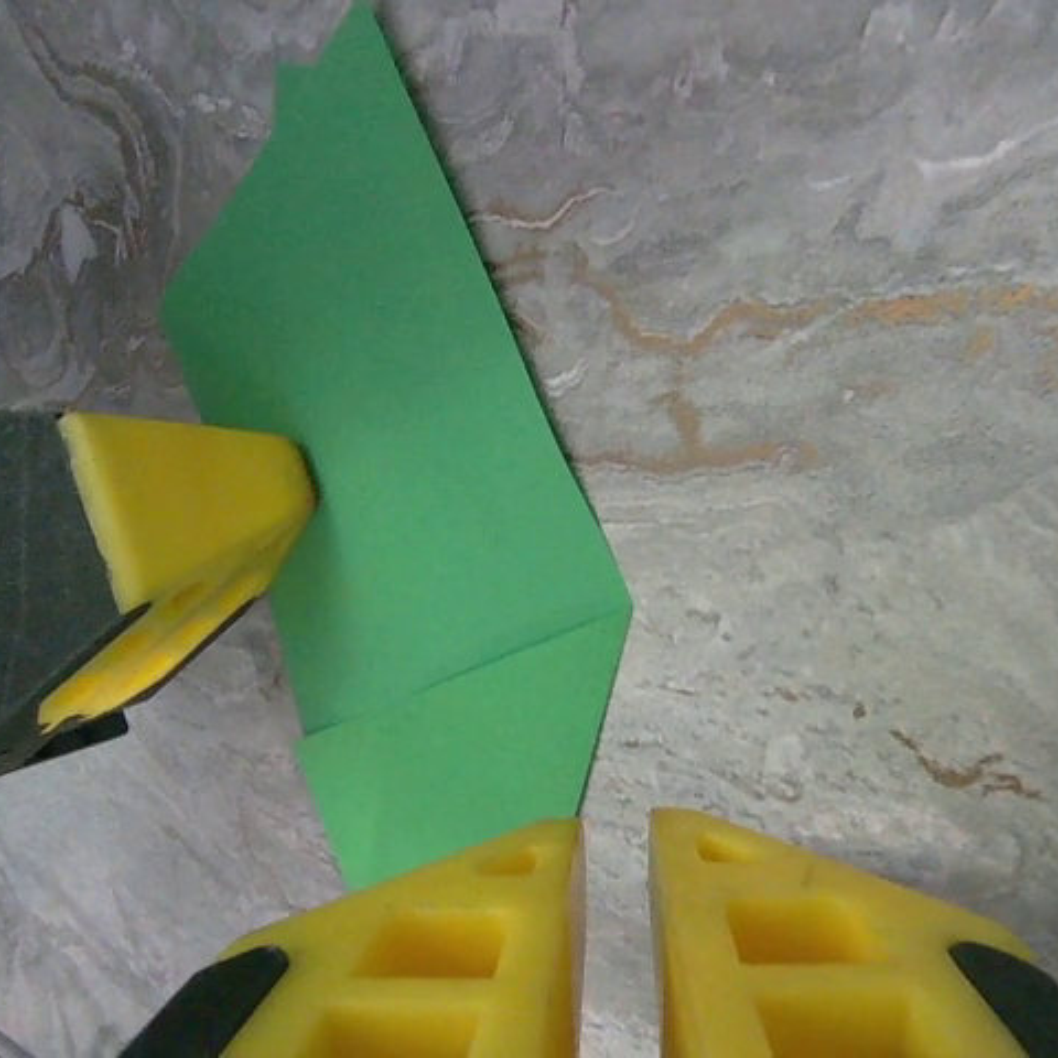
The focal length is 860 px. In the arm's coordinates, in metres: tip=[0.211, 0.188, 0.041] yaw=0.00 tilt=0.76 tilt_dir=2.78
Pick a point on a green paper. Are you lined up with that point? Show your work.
Green paper: at (333, 318)
Going straight down, the gripper lands at: (756, 765)
Gap right in the image ≈ -0.084 m
Gap up in the image ≈ 0.061 m
Image right, in the arm's axes = (cos(yaw), sin(yaw)) = (cos(0.00), sin(0.00)) = (1.000, 0.000)
Image up, in the arm's axes = (-sin(yaw), cos(yaw)) = (0.000, 1.000)
Move = gap right × image right + gap up × image up = -0.084 × (1.000, 0.000) + 0.061 × (0.000, 1.000) = (-0.084, 0.061) m
Target = tip + move = (0.211, 0.188) + (-0.084, 0.061) = (0.127, 0.249) m
Length of the move = √((-0.084)² + 0.061²) = 0.104 m
Lined up (within 0.02 m)? 0.104 ≥ 0.02, so no
